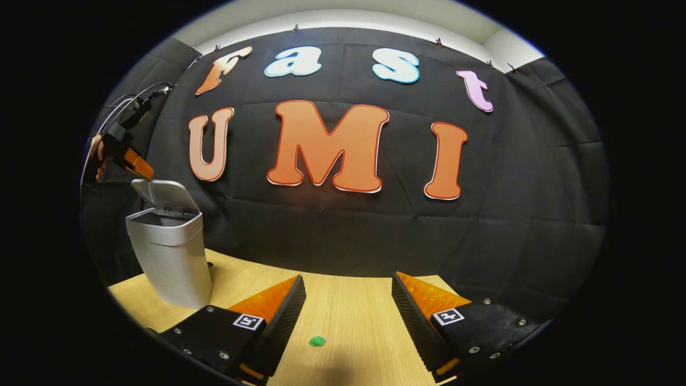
Where along the depth axis is the desk near 351,305, counting from the camera? Answer: 43.2 cm
For the spot at 435,265 and the spot at 429,105, how much farther from the camera is the first? Answer: 7.7 cm
Guess how far the spot at 313,113 is from the lens. Answer: 51.2 cm
I'm checking: the spot at 236,84 further than 20 cm from the camera? Answer: yes
What's the spatial distance between the desk near 351,305 and the spot at 211,87? Answer: 108.9 cm
What depth does the camera see the spot at 403,187 at? Answer: 54.5 cm
